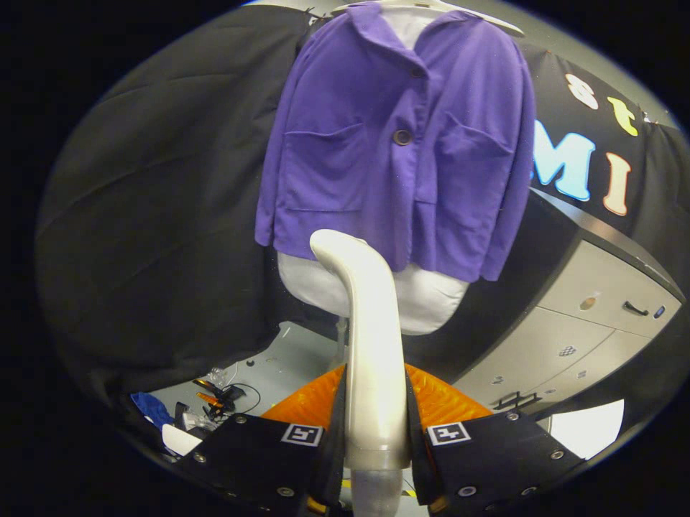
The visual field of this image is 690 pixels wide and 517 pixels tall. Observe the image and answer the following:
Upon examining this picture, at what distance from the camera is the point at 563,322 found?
0.266 metres

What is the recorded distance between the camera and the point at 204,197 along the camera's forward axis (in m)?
0.689

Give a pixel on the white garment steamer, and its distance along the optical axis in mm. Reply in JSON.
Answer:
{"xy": [371, 338], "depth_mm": 119}

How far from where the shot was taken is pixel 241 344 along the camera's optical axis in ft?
3.446

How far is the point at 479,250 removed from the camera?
28.1 cm

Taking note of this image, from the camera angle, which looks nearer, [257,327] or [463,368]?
[463,368]

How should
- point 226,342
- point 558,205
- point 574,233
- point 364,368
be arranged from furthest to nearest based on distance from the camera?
point 226,342, point 558,205, point 574,233, point 364,368

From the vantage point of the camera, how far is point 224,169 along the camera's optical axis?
69.9 centimetres

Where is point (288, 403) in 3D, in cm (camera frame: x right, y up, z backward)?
(-2.9, -7.6, -8.7)

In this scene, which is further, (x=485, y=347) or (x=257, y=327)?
(x=257, y=327)

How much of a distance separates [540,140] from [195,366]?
1792mm

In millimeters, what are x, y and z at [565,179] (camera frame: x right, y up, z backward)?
(763, 343, -511)

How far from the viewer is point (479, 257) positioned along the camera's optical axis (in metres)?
0.286

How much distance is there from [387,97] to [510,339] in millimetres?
499

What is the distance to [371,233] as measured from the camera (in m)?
0.296

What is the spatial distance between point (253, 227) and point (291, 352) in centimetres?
86.7

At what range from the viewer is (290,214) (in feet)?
1.128

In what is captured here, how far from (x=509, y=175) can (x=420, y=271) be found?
0.661 feet
